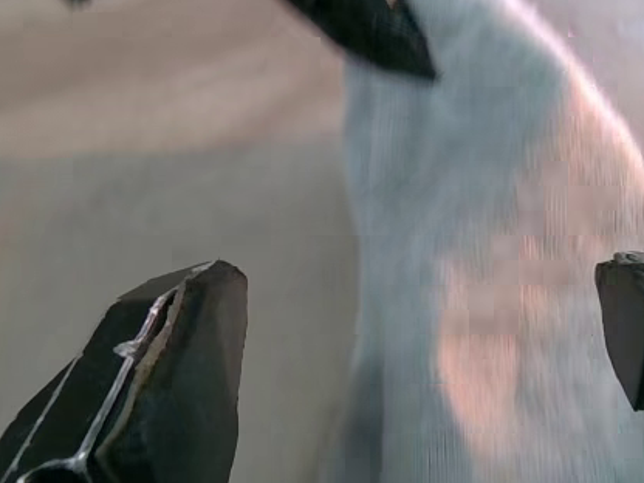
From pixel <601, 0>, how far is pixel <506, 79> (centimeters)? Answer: 8.1 cm.
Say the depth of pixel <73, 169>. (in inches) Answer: 7.6 in.
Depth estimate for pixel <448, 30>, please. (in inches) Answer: 6.4 in.
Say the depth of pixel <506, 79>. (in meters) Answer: 0.157 m.
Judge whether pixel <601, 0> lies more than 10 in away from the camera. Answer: No.
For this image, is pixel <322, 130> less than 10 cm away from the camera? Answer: No.
